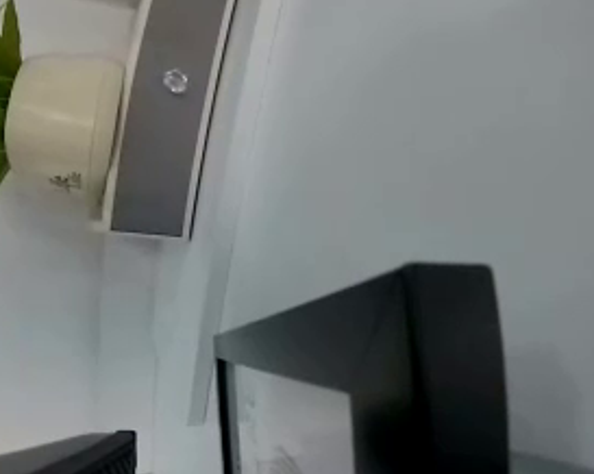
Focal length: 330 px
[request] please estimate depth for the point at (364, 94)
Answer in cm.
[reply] Around 14.6 centimetres.
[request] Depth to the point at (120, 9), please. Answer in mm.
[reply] Roughly 317 millimetres from the viewpoint.
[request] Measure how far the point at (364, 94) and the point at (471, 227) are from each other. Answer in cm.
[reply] Roughly 8.0 centimetres.
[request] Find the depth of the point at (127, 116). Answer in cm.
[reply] The depth is 21.5 centimetres.
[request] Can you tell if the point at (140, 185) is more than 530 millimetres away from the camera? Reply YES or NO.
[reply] NO
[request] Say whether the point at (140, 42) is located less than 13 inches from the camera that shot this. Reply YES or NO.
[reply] YES
